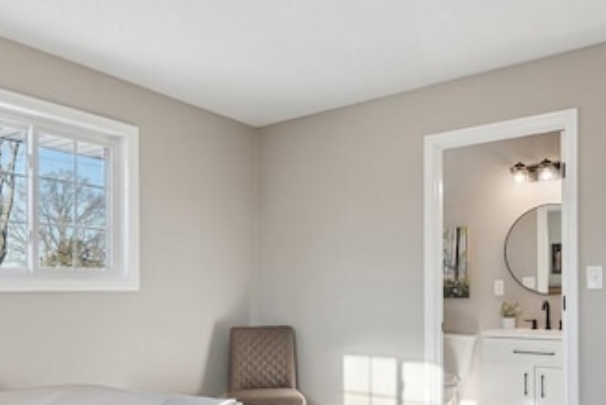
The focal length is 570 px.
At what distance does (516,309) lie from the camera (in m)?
4.49

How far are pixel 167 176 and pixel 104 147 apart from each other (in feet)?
1.37

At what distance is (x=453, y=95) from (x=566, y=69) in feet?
2.21

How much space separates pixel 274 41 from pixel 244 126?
1470 millimetres

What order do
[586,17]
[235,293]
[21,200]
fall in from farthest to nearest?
[235,293] → [21,200] → [586,17]

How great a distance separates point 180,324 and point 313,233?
111 centimetres

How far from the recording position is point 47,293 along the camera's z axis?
3.11 meters

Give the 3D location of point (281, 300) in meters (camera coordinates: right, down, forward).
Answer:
(-0.15, 0.74, 4.21)

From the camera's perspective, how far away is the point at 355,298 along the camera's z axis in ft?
12.6

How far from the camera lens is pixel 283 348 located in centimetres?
395

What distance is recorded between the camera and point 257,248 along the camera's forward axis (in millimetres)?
4414

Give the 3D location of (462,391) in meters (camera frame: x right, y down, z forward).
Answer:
(1.35, 1.59, 4.52)

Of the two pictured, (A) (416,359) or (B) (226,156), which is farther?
(B) (226,156)

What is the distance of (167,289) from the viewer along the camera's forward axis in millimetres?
3735

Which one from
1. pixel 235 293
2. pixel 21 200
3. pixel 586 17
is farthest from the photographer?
pixel 235 293

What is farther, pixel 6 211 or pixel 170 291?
pixel 170 291

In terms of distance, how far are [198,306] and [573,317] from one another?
7.85 feet

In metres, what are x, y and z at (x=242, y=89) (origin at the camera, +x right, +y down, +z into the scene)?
(-0.36, -0.69, 3.77)

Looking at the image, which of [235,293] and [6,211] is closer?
[6,211]

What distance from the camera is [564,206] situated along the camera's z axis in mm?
3005

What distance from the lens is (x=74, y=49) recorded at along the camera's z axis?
10.6 feet

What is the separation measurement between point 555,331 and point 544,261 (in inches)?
25.1

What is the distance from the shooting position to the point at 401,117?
12.3 ft
